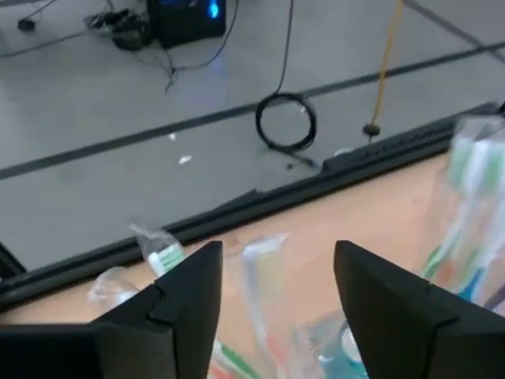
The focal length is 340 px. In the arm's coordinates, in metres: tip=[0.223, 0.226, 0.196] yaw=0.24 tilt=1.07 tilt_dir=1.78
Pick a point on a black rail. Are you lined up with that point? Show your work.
Black rail: pixel (221, 211)
Where the gripper would land if it went straight down: below the image
Error right in the image ≈ -0.025 m
Error up in the image ≈ 0.155 m
Image right, in the arm's axes = (cos(yaw), sin(yaw)) = (cos(0.24), sin(0.24)) = (0.971, 0.238)
Image up, in the arm's axes = (-sin(yaw), cos(yaw)) = (-0.238, 0.971)
Move = error right × image right + error up × image up = -0.025 × (0.971, 0.238) + 0.155 × (-0.238, 0.971) = (-0.061, 0.145) m
Target = tip + move = (0.223, 0.226) + (-0.061, 0.145) = (0.162, 0.371) m
Distance to move = √((-0.061)² + 0.145²) = 0.157 m
Lined up (within 0.02 m)? 0.157 ≥ 0.02, so no
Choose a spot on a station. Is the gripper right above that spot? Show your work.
Station: pixel (496, 211)
Where the gripper would land if it went straight down: below the image
Error right in the image ≈ 0.123 m
Error up in the image ≈ 0.052 m
Image right, in the arm's axes = (cos(yaw), sin(yaw)) = (cos(0.24), sin(0.24)) = (0.971, 0.238)
Image up, in the arm's axes = (-sin(yaw), cos(yaw)) = (-0.238, 0.971)
Move = error right × image right + error up × image up = 0.123 × (0.971, 0.238) + 0.052 × (-0.238, 0.971) = (0.107, 0.080) m
Target = tip + move = (0.223, 0.226) + (0.107, 0.080) = (0.330, 0.306) m
Distance to move = √(0.107² + 0.080²) = 0.134 m
Lined up (within 0.02 m)? 0.134 ≥ 0.02, so no
